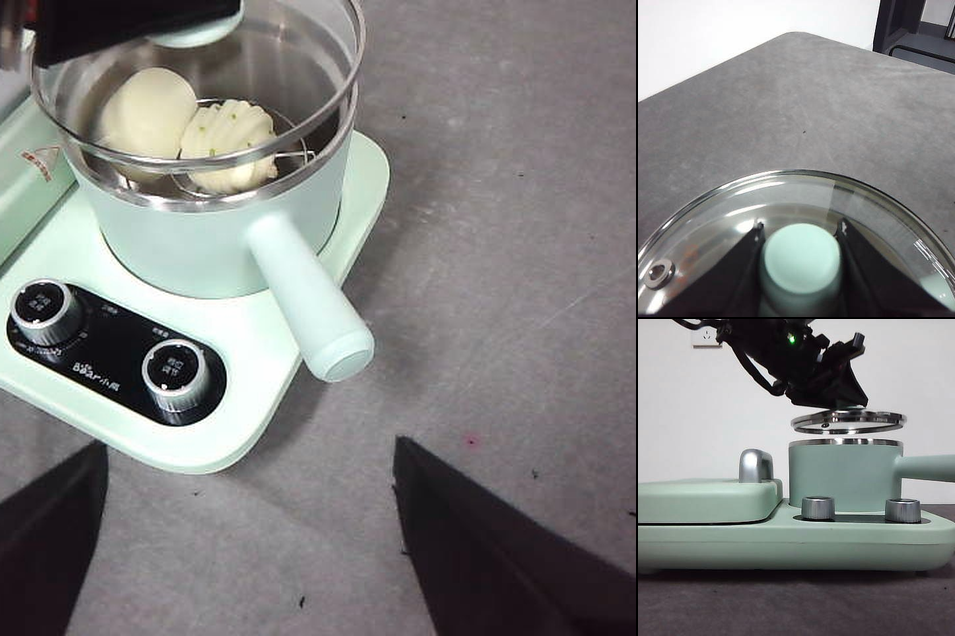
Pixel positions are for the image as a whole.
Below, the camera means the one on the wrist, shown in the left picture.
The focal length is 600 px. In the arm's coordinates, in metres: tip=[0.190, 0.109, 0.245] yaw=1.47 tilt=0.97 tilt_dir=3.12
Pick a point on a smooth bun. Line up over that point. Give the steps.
Smooth bun: pixel (145, 113)
Going straight down, the gripper lands at: (293, 620)
Error right in the image ≈ -0.068 m
Error up in the image ≈ 0.230 m
Image right, in the arm's axes = (cos(yaw), sin(yaw)) = (cos(1.47), sin(1.47)) = (0.101, 0.995)
Image up, in the arm's axes = (-sin(yaw), cos(yaw)) = (-0.995, 0.101)
Move = error right × image right + error up × image up = -0.068 × (0.101, 0.995) + 0.230 × (-0.995, 0.101) = (-0.236, -0.044) m
New position = tip + move = (0.190, 0.109) + (-0.236, -0.044) = (-0.046, 0.065) m
Distance to move = √((-0.236)² + (-0.044)²) = 0.240 m
Lined up before moving (within 0.02 m)? 0.240 ≥ 0.02, so no
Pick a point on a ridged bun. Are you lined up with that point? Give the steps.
Ridged bun: pixel (235, 133)
Going straight down, the gripper lands at: (293, 620)
Error right in the image ≈ -0.019 m
Error up in the image ≈ 0.219 m
Image right, in the arm's axes = (cos(yaw), sin(yaw)) = (cos(1.47), sin(1.47)) = (0.101, 0.995)
Image up, in the arm's axes = (-sin(yaw), cos(yaw)) = (-0.995, 0.101)
Move = error right × image right + error up × image up = -0.019 × (0.101, 0.995) + 0.219 × (-0.995, 0.101) = (-0.220, 0.003) m
New position = tip + move = (0.190, 0.109) + (-0.220, 0.003) = (-0.030, 0.112) m
Distance to move = √((-0.220)² + 0.003²) = 0.220 m
Lined up (within 0.02 m)? 0.220 ≥ 0.02, so no
